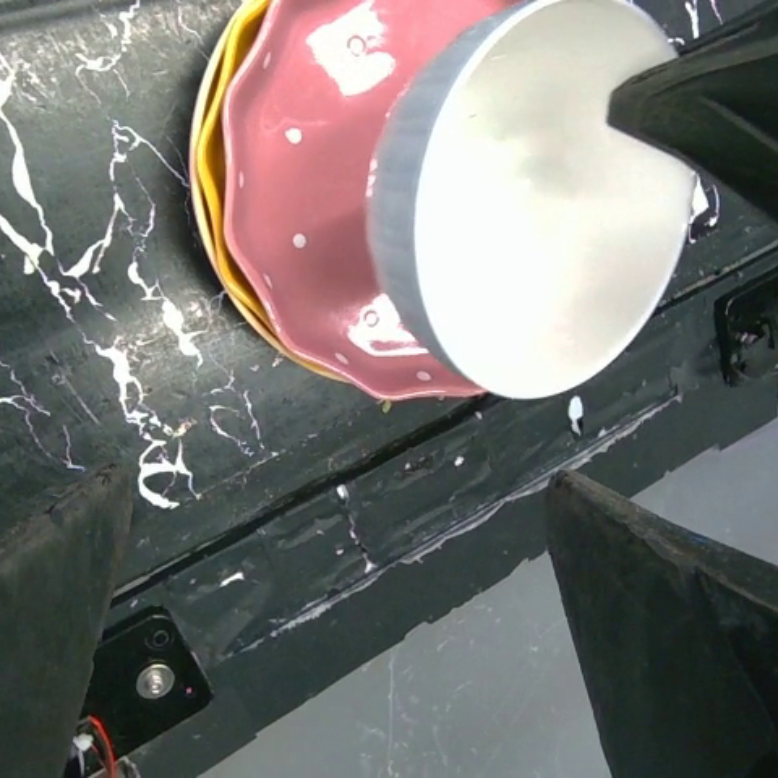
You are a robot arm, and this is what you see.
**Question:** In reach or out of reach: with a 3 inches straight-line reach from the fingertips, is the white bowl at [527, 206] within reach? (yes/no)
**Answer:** no

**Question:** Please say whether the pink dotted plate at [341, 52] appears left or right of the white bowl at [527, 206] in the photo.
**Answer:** left

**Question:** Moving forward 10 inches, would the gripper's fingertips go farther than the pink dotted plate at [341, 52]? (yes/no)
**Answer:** yes

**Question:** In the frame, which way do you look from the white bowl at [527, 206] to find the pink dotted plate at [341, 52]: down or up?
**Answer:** up

